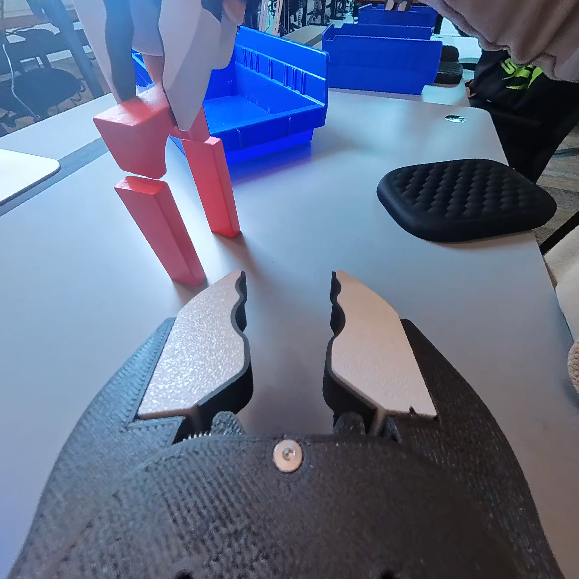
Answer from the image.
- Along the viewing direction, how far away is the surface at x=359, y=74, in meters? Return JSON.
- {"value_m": 0.619}
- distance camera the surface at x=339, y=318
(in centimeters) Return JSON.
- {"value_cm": 9.8}
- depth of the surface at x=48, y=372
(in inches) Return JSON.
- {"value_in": 6.7}
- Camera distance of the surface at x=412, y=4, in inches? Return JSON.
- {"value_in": 39.4}
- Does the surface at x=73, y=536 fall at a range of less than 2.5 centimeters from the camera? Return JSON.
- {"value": false}
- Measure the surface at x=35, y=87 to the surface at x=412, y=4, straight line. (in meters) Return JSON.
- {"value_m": 2.085}
